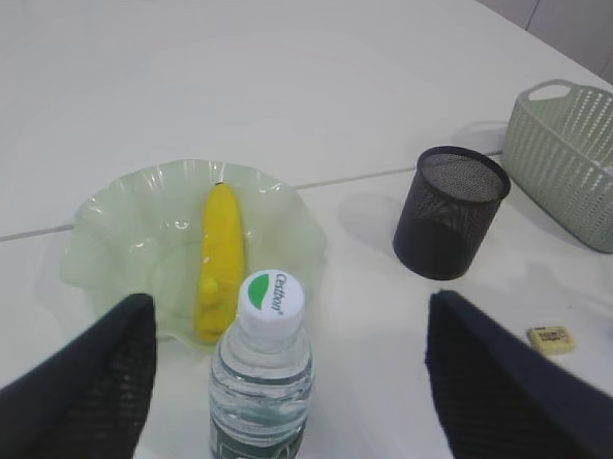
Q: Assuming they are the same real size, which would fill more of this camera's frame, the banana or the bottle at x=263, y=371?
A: the bottle
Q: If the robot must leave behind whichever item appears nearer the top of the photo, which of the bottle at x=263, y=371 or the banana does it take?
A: the bottle
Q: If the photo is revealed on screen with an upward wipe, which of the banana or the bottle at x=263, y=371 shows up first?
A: the bottle
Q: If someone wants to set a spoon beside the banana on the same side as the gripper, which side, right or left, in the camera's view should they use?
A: right
